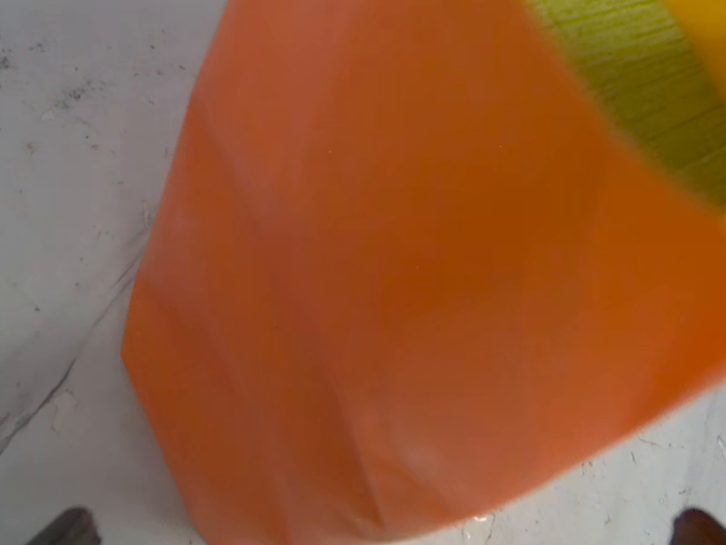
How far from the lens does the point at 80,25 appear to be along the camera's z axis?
240 millimetres

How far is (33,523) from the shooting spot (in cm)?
18.1

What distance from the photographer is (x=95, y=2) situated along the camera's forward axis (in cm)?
24.6

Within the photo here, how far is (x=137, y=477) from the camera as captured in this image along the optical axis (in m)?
0.194

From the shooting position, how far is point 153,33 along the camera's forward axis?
251 mm

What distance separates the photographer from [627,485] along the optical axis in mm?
264

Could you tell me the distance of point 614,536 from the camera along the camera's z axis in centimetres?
25.3

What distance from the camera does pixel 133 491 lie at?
19.3 centimetres

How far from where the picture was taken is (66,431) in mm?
191
